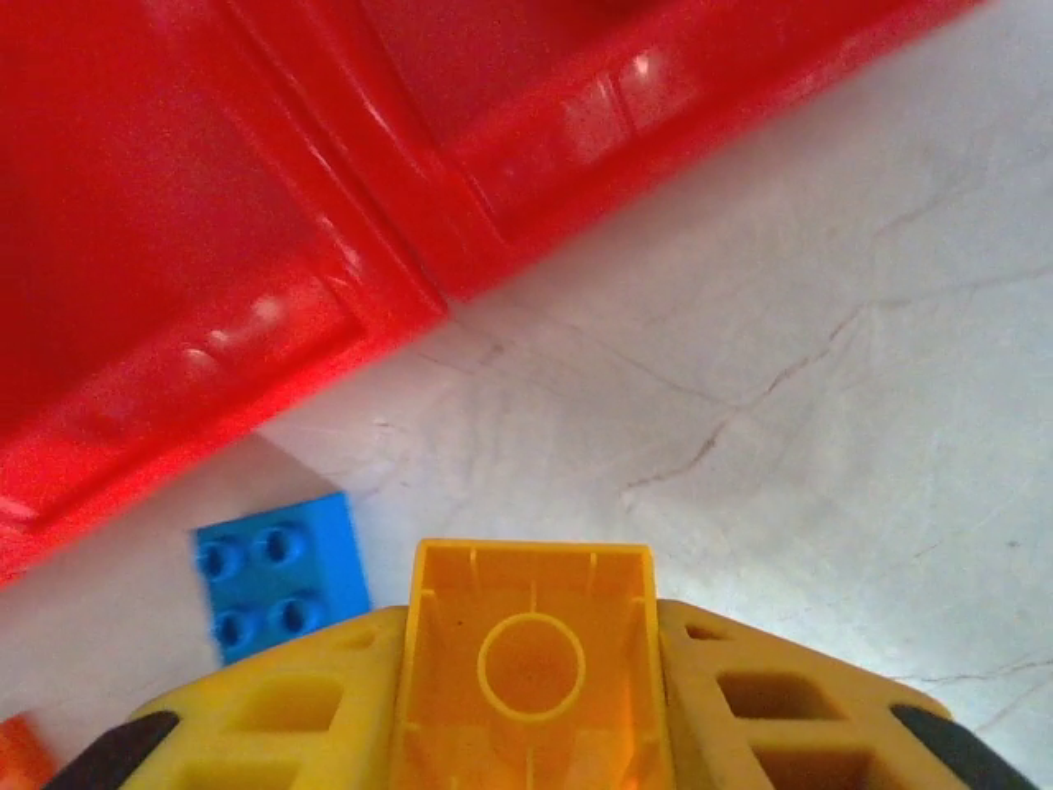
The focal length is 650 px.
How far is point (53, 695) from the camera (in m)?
0.18
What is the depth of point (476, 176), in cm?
11.1
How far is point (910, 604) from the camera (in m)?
0.14
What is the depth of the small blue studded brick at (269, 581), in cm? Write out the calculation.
True size ≈ 3.5 cm
Endpoints: (205, 598), (358, 558)
Size in the image = sqrt((358 - 205)^2 + (598 - 558)^2) = 158 px
Distance = focal length * true size / size in the image = 650 * 3.5 / 158 = 14.4 cm
